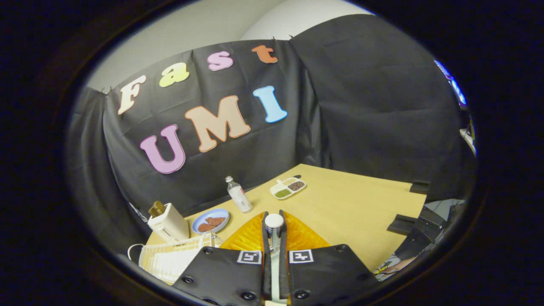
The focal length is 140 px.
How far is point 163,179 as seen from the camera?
0.703 m

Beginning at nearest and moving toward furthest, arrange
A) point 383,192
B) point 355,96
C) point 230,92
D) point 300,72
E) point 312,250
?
point 312,250 < point 383,192 < point 355,96 < point 230,92 < point 300,72

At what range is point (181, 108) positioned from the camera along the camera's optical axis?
70.1 cm

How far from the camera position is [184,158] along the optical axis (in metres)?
0.752

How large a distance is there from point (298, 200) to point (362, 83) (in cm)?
86.9

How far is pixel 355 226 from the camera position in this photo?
295mm

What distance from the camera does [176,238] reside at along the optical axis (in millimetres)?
351

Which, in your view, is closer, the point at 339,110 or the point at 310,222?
the point at 310,222

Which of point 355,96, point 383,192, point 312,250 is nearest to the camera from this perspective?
point 312,250

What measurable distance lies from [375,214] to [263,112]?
93.4 cm

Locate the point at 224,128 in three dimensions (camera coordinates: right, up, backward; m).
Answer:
(-0.328, 0.223, -0.839)

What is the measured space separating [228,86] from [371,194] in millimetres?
1067

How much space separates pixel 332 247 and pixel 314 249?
0.012 metres

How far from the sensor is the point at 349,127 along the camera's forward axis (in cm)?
86.2

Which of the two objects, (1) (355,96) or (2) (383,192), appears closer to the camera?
(2) (383,192)

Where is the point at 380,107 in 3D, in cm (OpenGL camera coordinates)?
(63.1, 35.2, -59.7)

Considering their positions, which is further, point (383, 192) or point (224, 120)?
point (224, 120)

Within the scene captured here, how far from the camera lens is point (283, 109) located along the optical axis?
98.1cm

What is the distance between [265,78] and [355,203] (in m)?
1.078

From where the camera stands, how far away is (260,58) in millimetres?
855

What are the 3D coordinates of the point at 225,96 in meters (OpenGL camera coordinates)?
(-0.339, 0.482, -0.813)

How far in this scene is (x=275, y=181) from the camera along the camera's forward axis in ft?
2.705

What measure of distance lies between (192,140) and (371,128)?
44.91 inches
